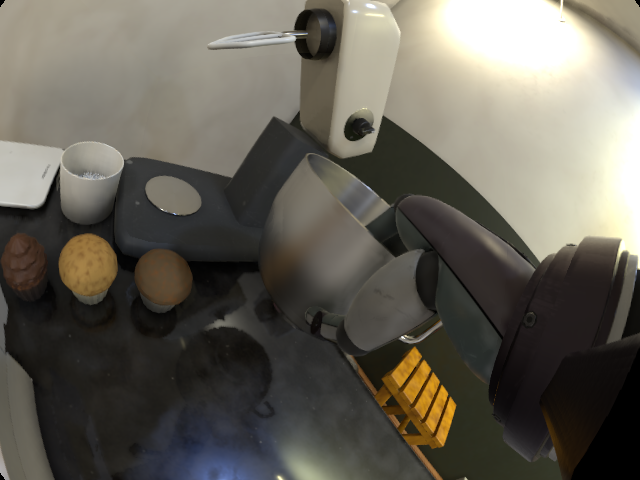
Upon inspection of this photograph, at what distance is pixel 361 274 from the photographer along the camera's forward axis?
154 mm

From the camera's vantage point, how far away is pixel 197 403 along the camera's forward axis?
0.20m

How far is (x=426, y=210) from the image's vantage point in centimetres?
9.6

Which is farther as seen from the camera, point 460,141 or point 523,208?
point 460,141

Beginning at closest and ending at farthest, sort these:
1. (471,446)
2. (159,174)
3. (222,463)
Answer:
(222,463), (159,174), (471,446)

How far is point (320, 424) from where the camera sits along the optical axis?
264 mm

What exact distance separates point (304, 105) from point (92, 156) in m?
0.39

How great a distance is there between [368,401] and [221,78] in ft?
4.31

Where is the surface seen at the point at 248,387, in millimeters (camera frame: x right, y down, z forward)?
(-90, 185, 251)

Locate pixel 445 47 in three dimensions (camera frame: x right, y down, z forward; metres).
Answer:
(0.591, -0.907, 0.753)

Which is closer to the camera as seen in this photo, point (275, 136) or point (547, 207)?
point (275, 136)

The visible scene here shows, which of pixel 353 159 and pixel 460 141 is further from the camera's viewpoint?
pixel 353 159

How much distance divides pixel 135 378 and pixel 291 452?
200mm

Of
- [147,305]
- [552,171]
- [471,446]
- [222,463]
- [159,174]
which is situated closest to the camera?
[222,463]

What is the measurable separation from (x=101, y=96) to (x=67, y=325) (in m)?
1.08

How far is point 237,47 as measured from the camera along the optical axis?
0.664 feet

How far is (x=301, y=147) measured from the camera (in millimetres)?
375

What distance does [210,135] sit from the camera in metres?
1.10

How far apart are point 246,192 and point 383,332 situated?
394 mm

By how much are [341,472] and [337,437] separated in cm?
5.6

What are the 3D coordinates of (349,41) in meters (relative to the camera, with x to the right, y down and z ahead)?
(0.040, -0.272, 0.246)

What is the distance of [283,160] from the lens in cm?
38.0

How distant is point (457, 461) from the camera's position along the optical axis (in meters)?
0.60
